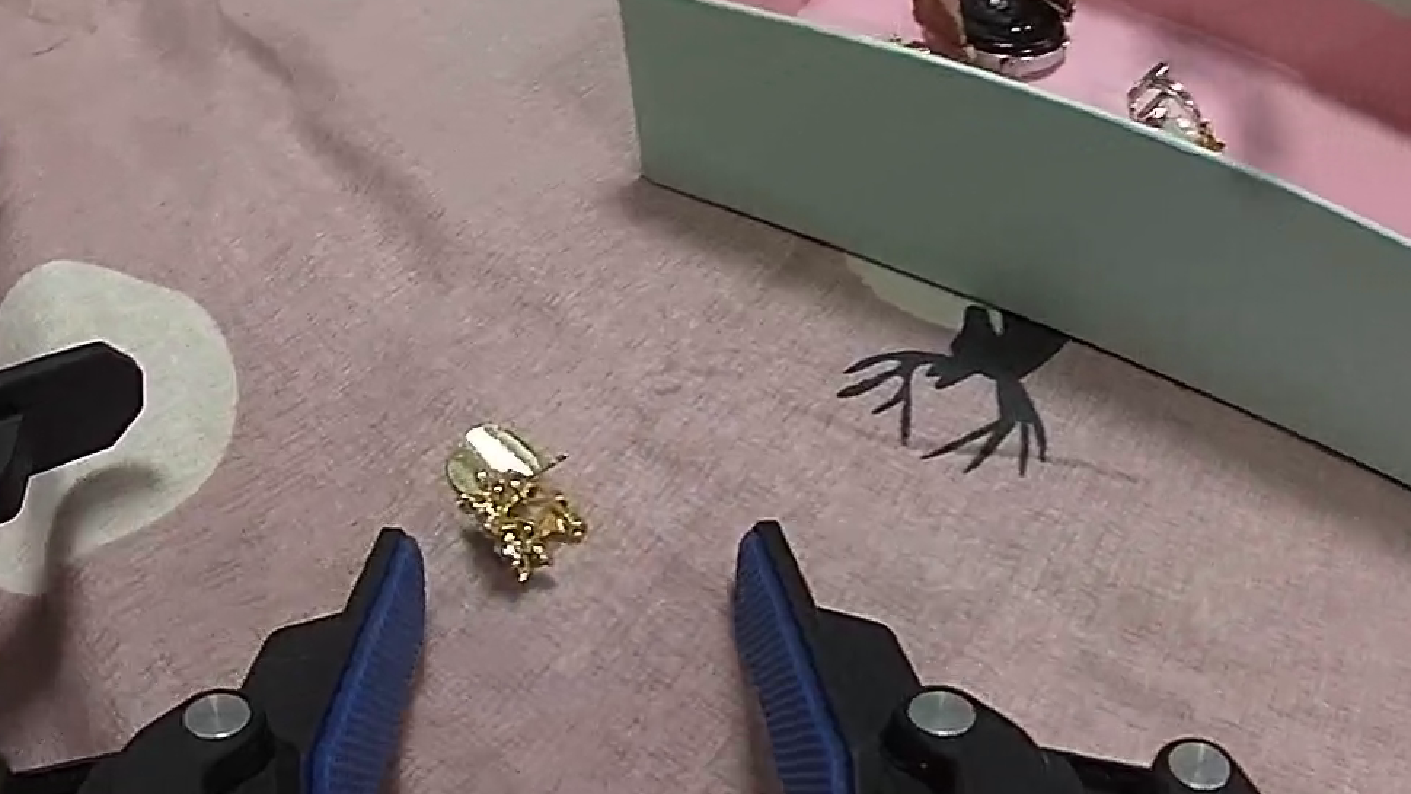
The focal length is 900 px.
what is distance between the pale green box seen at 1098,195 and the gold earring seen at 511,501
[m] 0.107 m
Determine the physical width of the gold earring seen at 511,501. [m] 0.018 m
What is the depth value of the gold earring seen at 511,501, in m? 0.137 m
